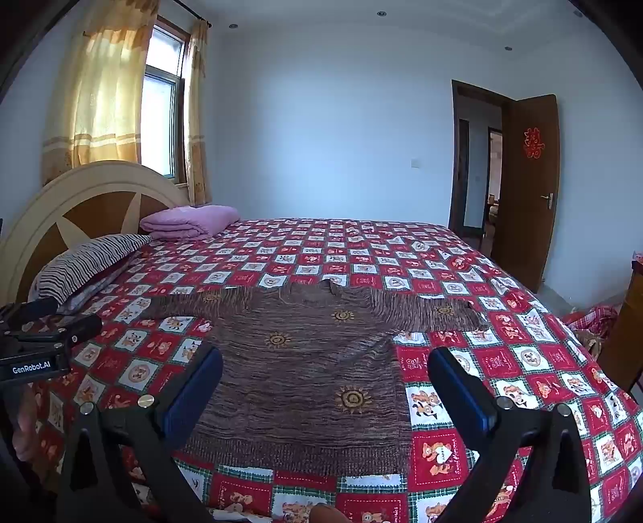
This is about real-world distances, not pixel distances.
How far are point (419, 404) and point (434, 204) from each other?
241.2cm

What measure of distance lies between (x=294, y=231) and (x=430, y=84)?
2.268 m

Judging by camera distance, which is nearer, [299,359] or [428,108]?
[299,359]

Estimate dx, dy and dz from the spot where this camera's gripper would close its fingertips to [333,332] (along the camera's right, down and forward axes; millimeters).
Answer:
(18, 82, 365)

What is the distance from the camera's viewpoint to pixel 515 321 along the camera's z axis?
1.650ft

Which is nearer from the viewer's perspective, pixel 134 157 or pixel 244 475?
pixel 244 475

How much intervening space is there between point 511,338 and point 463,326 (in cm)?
14.0

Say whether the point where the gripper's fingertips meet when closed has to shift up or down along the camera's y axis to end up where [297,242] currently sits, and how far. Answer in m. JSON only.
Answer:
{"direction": "up", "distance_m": 0.179}

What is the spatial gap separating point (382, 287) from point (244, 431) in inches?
20.85

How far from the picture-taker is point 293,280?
716 millimetres

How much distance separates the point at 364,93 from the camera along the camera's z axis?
72.30 inches

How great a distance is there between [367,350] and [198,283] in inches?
21.35

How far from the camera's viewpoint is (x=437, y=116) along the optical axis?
1943 millimetres

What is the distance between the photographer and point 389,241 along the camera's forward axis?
3.591ft

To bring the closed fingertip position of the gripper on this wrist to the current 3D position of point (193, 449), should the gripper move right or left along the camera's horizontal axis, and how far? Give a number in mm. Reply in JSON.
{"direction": "left", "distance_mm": 175}

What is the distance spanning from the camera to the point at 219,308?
552 millimetres

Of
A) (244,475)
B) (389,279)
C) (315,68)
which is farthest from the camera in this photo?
(315,68)

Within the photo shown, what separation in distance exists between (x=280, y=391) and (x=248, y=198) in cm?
208.7

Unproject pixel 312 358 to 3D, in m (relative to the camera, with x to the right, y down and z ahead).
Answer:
(-0.021, 0.150, 0.420)

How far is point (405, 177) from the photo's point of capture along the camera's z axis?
2181 mm

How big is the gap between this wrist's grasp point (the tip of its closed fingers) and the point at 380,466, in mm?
252

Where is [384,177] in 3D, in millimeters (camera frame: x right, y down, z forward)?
(580, -942, 2164)

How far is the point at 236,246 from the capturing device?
3.331 feet

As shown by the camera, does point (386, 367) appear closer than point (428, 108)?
Yes

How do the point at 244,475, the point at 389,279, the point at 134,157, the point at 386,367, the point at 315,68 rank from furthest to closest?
the point at 315,68, the point at 134,157, the point at 389,279, the point at 386,367, the point at 244,475

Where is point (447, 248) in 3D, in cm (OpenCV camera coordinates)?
(56.8, -12.1, 101.1)

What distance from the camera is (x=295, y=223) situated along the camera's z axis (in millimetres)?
1416
